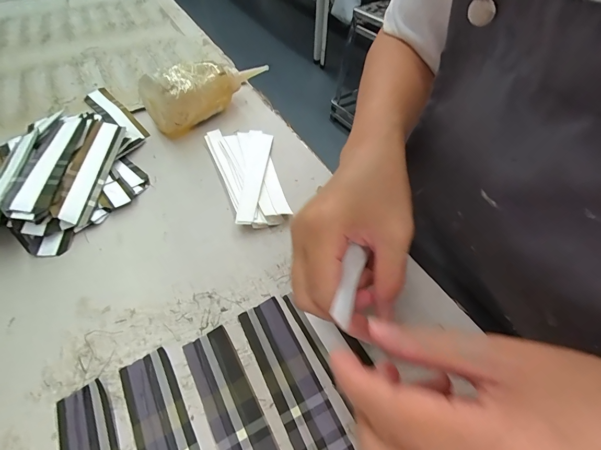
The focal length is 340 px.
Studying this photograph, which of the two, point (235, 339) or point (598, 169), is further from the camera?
point (235, 339)

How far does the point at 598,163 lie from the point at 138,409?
0.280 metres

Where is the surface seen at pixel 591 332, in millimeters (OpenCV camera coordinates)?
(139, 51, 160)

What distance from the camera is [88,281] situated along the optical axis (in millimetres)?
273

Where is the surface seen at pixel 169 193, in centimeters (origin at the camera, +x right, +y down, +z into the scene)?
(-13.2, -3.2, 33.8)

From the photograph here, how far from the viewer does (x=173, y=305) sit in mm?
259

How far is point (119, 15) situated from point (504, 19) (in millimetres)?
709

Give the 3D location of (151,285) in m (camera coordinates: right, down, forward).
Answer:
(-0.120, 0.049, 0.270)

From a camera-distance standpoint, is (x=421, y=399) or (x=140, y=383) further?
(x=140, y=383)

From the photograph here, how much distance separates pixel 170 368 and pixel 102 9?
727mm

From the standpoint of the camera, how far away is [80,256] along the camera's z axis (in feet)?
0.949

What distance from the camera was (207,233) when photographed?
30.5cm

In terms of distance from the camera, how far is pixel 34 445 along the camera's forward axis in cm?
20.0

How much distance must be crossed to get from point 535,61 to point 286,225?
0.680 feet

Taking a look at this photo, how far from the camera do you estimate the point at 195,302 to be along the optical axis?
261 mm

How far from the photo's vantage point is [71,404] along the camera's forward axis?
0.213 m

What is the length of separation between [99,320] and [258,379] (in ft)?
0.427

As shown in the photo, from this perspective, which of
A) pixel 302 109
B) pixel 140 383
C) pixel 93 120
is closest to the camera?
pixel 140 383

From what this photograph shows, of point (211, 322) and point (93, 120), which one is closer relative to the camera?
point (211, 322)

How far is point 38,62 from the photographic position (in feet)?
1.732

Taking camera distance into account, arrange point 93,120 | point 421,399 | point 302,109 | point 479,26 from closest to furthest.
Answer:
point 421,399
point 479,26
point 93,120
point 302,109

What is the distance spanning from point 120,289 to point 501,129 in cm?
28.6

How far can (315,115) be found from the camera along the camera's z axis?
205.1 cm
